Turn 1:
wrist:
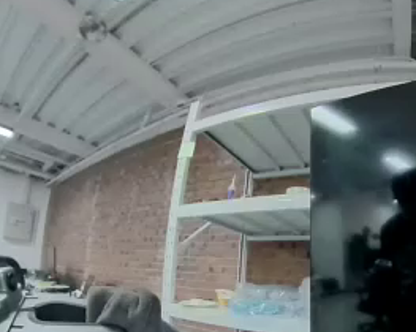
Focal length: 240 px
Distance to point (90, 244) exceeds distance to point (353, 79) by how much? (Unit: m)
Point (90, 244) is 1.36 m farther back.
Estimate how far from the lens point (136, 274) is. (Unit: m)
Looks like 2.23 m.
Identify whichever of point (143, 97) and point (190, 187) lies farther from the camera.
point (143, 97)
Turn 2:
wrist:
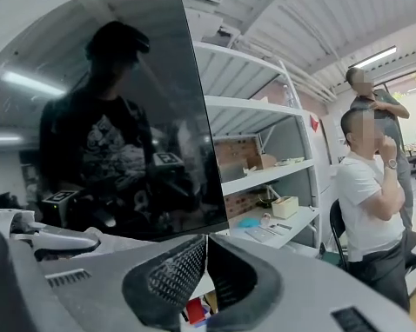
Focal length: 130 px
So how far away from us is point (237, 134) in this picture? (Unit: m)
The camera is 1.52 m from point (237, 134).
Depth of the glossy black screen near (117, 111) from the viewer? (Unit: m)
Looks like 0.16 m.
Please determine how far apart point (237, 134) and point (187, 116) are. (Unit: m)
Looks like 1.42 m.
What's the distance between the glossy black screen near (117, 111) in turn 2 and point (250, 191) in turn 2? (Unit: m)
I get 1.56 m.
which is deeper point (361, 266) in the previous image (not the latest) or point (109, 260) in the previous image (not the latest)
I think point (109, 260) in the previous image (not the latest).
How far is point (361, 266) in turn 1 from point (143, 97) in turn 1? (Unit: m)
Best guess: 2.87 m.
